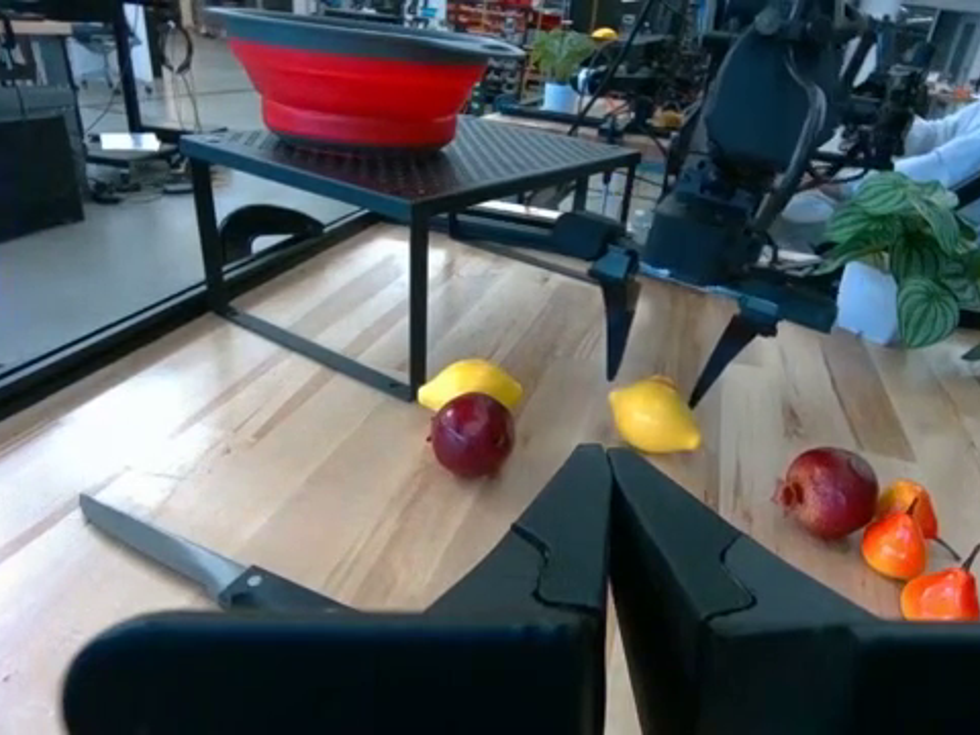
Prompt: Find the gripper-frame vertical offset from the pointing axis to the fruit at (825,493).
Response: Down by 12.7 centimetres

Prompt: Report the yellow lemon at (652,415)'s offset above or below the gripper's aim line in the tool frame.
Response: Down by 11.0 centimetres

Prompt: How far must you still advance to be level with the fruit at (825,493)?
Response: 21.6 centimetres

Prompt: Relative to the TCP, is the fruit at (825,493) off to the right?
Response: Yes

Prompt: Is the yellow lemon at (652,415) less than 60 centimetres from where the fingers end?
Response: Yes

